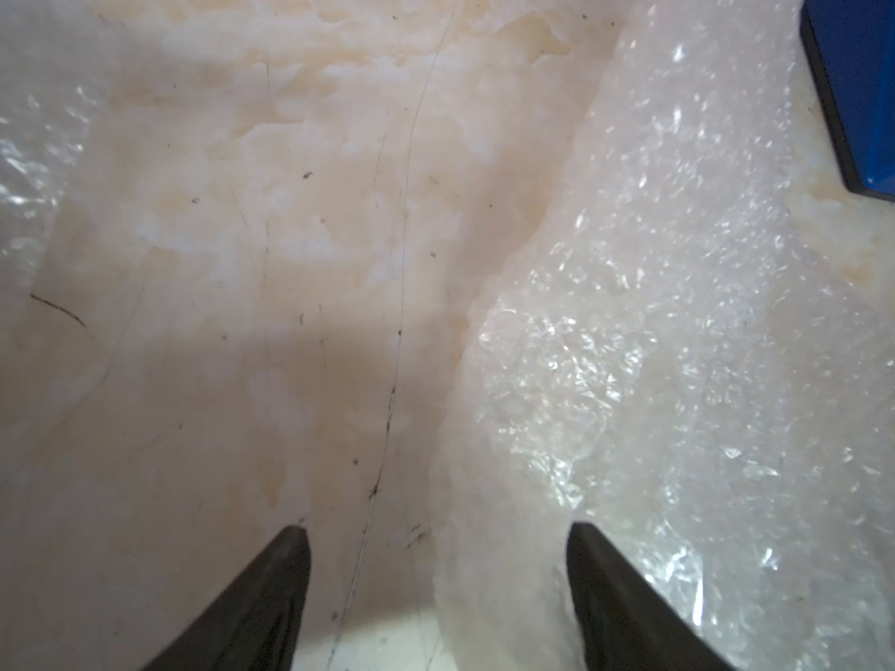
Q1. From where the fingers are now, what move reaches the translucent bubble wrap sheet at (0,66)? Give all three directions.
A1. 0.151 metres to the left, 0.106 metres up and 0.093 metres forward from the fingertips.

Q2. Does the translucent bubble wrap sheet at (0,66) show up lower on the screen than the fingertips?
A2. No.

